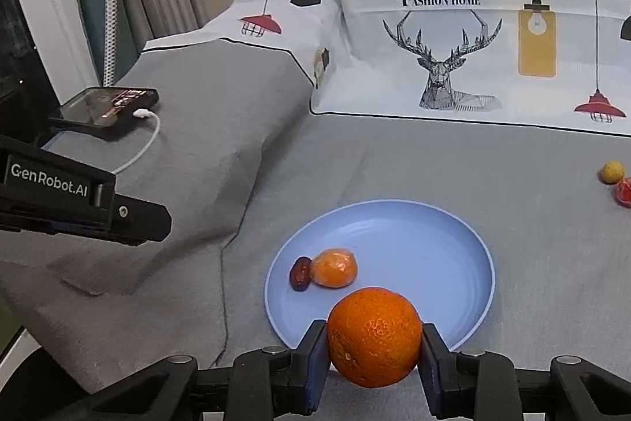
Operator: Does the small orange fruit @ (373, 328) fail to be farther from the camera than the red fruit @ (630, 187)?
Robot: yes
Operator: Scanning upward from the bottom edge of the image, which of the red fruit @ (630, 187) or the small orange fruit @ (373, 328) do you hit first?
Robot: the small orange fruit
Operator: Would a hand coming straight in from the right edge of the frame pass the small orange fruit @ (373, 328)'s horizontal position before reaching the red fruit @ (630, 187)'s?
Robot: no
Operator: Is it correct to say that the small orange fruit @ (373, 328) sits nearer to the camera than the red fruit @ (630, 187)?
Robot: yes
Operator: After a horizontal flip of the image, would the red fruit @ (630, 187) sit on the left side of the small orange fruit @ (373, 328)?
Robot: yes
